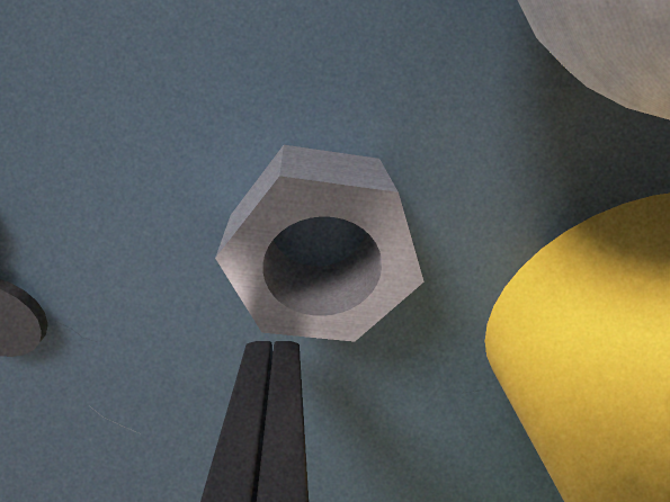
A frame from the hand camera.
How far am I from the nut, measured at the fingertips? Tell me briefly. Distance from the fingertips to the nut: 1.0 inches.
Gripper needs to go left or right to reach the surface at (393, 324)? Tell me briefly. Measured against the claw, the surface at (393, 324) lies right.
L/R offset to the surface at (362, 35) from the tips? Use a full sentence. The horizontal offset in the image from the tool tip to the surface at (362, 35) is 0.8 inches to the right.
Tell the distance of the fingers tips to the surface at (152, 419). Use a full sentence. Measured from the fingertips, the surface at (152, 419) is 2.6 inches away.
how much further forward from the gripper tips to the surface at (362, 35)
Use a full sentence. Measured along the approach axis, the fingertips are short of the surface at (362, 35) by 0.6 inches.
